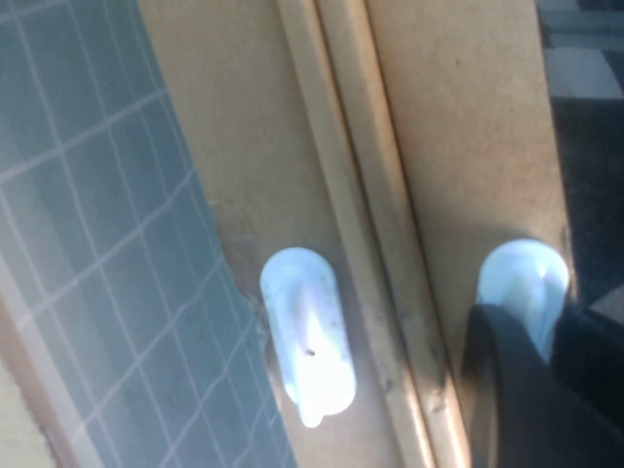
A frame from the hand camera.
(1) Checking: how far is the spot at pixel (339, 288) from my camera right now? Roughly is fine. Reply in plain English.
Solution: From the viewpoint of this photo, the spot at pixel (339, 288) is 13 centimetres away.
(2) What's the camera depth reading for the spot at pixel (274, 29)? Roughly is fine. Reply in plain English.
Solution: Along the camera's viewing axis, the spot at pixel (274, 29) is 11 centimetres out.
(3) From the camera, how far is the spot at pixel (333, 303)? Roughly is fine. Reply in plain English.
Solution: The z-distance from the camera to the spot at pixel (333, 303) is 13 centimetres.
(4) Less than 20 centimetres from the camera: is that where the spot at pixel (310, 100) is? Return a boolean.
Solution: True
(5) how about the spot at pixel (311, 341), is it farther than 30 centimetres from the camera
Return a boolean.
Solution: False
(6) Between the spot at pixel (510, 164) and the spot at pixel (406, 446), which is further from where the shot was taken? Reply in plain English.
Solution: Of the two, the spot at pixel (406, 446) and the spot at pixel (510, 164), the farther is the spot at pixel (406, 446).
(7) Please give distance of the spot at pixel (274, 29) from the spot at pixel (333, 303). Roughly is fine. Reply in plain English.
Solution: As the crow flies, the spot at pixel (274, 29) to the spot at pixel (333, 303) is 6 centimetres.
